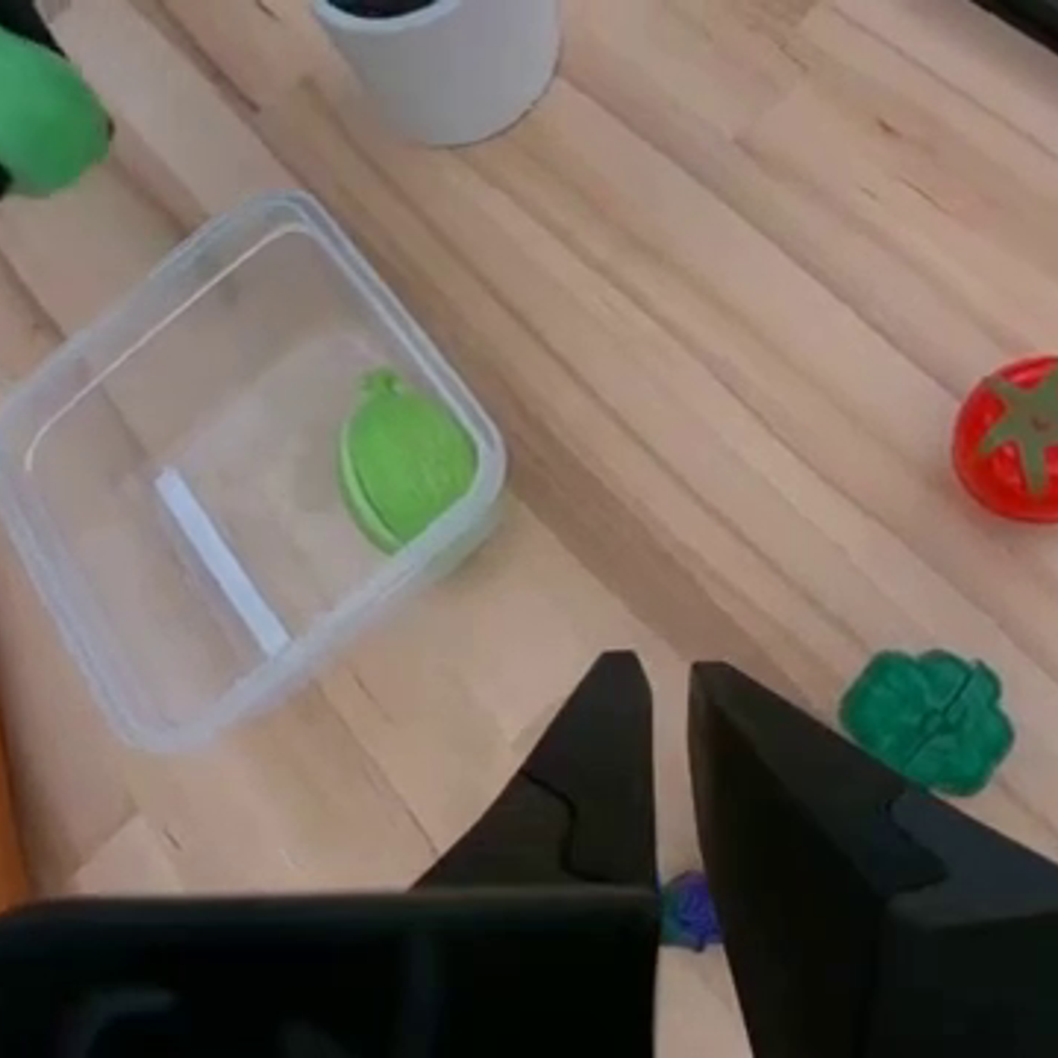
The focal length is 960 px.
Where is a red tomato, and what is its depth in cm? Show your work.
Position in the image: (1047, 421)
Endpoints: (1044, 357), (1044, 521)
Apparent size = 521 - 357 = 164 px
True size ~ 5.3 cm
Distance from the camera = focal length * true size / apparent size = 960 * 5.3 / 164 = 31.0 cm
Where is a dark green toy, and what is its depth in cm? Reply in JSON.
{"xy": [924, 715], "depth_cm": 28.1}
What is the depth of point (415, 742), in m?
0.37
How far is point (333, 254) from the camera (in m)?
0.36
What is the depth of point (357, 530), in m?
0.40
